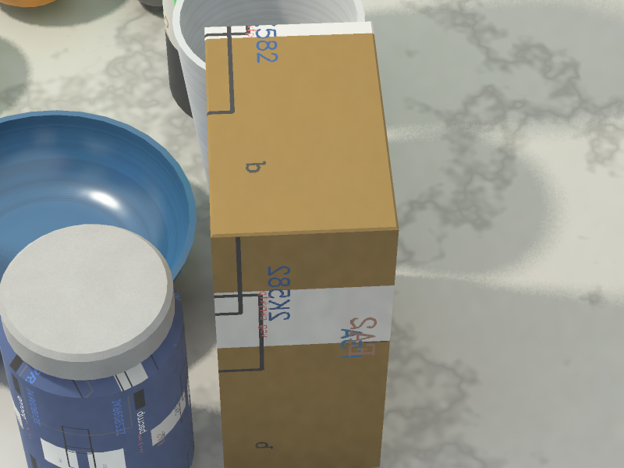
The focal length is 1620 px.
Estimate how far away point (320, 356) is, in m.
0.60
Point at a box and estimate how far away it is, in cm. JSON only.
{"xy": [300, 242], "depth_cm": 54.9}
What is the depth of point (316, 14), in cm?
70.7
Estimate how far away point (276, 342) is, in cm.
59.2
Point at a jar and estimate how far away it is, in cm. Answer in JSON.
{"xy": [96, 352], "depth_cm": 55.9}
